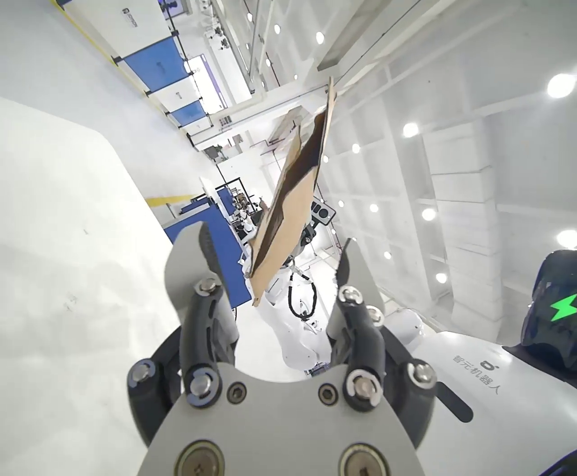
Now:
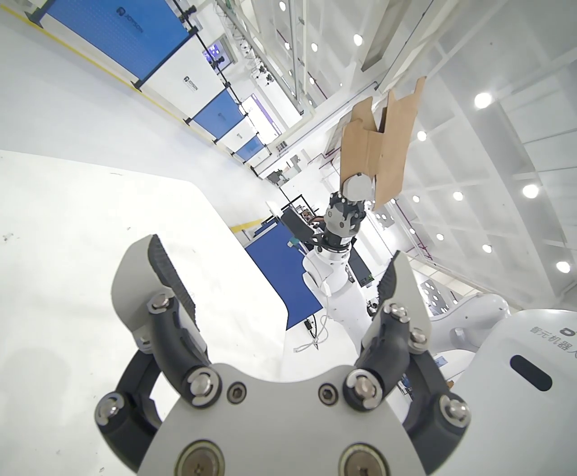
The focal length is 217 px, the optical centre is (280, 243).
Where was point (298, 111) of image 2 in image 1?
[249, 88]
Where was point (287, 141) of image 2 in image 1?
[232, 117]
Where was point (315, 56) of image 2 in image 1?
[276, 38]
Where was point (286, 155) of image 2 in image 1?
[228, 132]
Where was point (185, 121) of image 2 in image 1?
[114, 60]
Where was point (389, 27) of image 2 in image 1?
[350, 36]
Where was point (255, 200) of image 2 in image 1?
[187, 172]
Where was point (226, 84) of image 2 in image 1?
[173, 33]
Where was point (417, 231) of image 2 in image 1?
[337, 232]
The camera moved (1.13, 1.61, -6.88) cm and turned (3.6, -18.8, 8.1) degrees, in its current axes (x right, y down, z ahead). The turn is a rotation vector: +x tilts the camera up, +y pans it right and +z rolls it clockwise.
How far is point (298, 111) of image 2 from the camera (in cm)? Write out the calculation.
Match in image 1: (249, 88)
Lens distortion: small
With the camera's turn undone = (249, 88) rotated by (-3.6, 18.8, -8.1) degrees = (301, 110)
Shift in x = 301 − 298 = 3 px, too small to triangulate
Estimated depth ≈ 634.9 cm
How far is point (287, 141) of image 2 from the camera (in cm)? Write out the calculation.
Match in image 1: (232, 117)
Lens distortion: small
With the camera's turn undone = (232, 117) rotated by (-3.6, 18.8, -8.1) degrees = (289, 141)
Shift in x = 289 − 287 = 2 px, too small to triangulate
Estimated depth ≈ 604.2 cm
